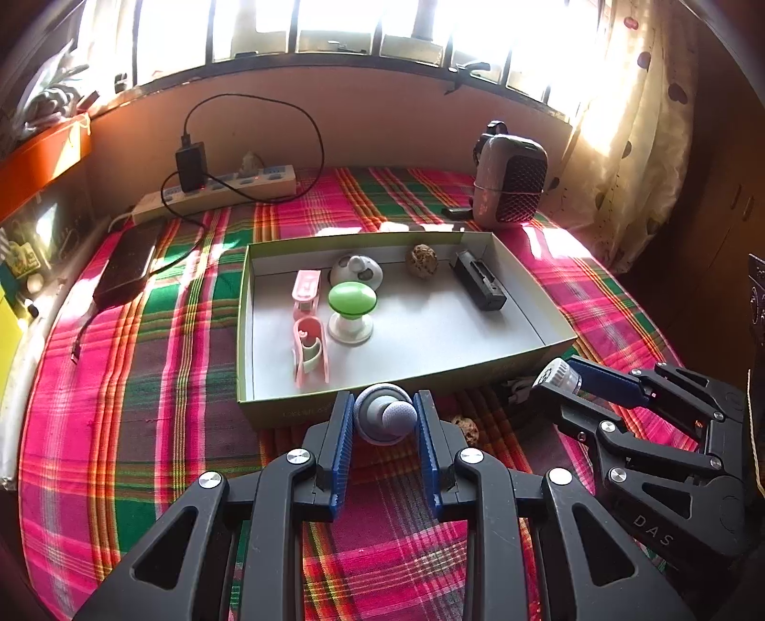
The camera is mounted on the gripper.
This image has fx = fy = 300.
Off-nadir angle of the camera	45°
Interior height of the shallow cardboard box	3.4 centimeters
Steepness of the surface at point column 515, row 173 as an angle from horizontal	80°
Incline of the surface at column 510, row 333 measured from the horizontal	1°
